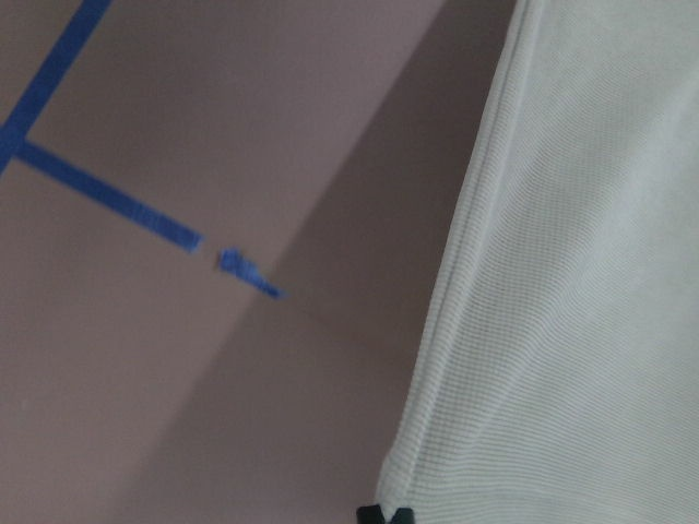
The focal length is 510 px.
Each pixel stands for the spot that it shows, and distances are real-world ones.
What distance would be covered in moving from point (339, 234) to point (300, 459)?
0.116 meters

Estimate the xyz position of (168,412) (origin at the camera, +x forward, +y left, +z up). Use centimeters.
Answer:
(24.2, 8.7, -7.0)

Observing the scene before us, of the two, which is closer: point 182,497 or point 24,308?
point 24,308

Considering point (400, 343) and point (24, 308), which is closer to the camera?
point (24, 308)

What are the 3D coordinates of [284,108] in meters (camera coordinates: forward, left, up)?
(0.248, 0.032, 0.076)

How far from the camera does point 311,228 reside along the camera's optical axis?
0.253 m

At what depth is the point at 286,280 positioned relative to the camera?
25.1 centimetres

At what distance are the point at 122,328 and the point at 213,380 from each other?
49 millimetres

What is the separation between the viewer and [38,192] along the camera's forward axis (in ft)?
0.737

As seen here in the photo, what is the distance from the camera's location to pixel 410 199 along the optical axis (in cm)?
26.3

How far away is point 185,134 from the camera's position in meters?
0.239

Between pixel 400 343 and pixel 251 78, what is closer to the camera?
pixel 251 78

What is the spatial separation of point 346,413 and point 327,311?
5.4 centimetres

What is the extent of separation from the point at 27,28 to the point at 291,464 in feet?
0.773

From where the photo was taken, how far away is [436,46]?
261mm

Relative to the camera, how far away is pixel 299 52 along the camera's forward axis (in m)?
0.248

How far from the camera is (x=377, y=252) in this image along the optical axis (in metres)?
0.260

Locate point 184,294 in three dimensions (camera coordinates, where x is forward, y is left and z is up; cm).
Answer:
(24.1, 7.9, -1.4)

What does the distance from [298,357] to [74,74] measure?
0.166 metres

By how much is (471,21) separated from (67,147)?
0.679ft

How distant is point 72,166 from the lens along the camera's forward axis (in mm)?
227
